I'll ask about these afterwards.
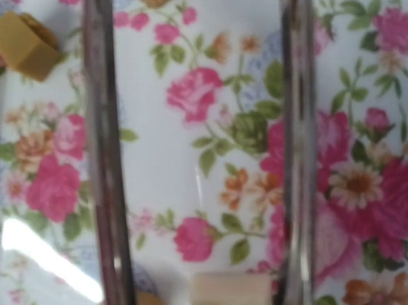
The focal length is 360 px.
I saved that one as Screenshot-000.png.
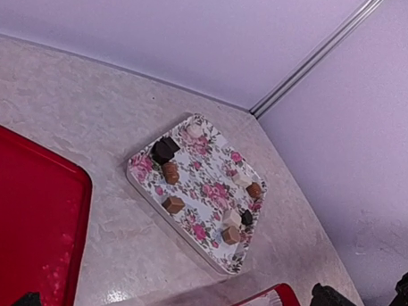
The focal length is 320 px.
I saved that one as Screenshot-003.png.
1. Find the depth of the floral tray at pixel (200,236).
42 cm
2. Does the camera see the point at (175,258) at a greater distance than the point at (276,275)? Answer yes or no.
no
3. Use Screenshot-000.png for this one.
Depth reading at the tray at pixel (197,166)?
12 cm
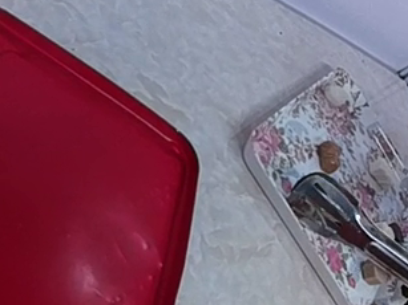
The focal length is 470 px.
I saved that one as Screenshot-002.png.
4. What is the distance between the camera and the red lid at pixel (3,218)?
22 cm
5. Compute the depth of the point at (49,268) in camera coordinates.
23 cm
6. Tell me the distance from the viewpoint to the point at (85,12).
33 cm
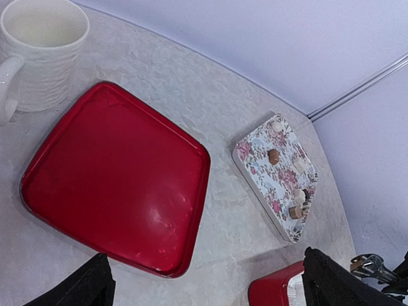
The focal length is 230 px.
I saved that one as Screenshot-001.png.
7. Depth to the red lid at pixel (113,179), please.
22 cm
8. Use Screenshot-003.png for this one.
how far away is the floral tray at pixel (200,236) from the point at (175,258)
6 cm
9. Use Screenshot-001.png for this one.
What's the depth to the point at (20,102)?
17 cm
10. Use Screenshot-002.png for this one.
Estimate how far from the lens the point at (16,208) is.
23 cm
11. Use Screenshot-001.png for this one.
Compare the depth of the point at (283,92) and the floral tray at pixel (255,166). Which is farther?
the point at (283,92)
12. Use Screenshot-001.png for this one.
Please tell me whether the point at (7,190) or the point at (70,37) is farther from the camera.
the point at (70,37)
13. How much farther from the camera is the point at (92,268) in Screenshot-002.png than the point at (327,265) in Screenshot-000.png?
13 cm
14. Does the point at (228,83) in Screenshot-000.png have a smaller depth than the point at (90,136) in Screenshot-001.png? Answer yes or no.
yes
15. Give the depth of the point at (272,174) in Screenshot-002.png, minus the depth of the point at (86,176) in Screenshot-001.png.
19 cm
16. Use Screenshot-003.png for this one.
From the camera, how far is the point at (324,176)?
87 cm
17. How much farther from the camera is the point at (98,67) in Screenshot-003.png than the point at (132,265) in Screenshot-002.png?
26 cm
